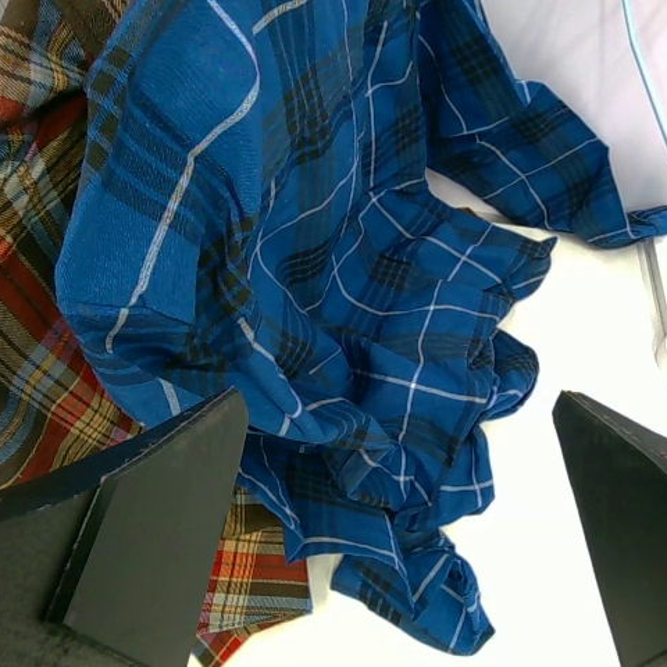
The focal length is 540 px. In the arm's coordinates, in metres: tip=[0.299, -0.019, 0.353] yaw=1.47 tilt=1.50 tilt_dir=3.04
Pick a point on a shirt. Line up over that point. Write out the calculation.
Shirt: pixel (263, 246)
Spot straight below the gripper: (386, 614)
Offset right in the image ≈ -0.090 m
Offset up in the image ≈ 0.183 m
Image right, in the arm's axes = (cos(yaw), sin(yaw)) = (cos(1.47), sin(1.47)) = (0.101, 0.995)
Image up, in the arm's axes = (-sin(yaw), cos(yaw)) = (-0.995, 0.101)
Move = offset right × image right + offset up × image up = -0.090 × (0.101, 0.995) + 0.183 × (-0.995, 0.101) = (-0.191, -0.071) m
New position = tip + move = (0.299, -0.019) + (-0.191, -0.071) = (0.108, -0.090) m
Distance to move = √((-0.191)² + (-0.071)²) = 0.204 m
Lined up already (within 0.02 m)? 0.204 ≥ 0.02, so no
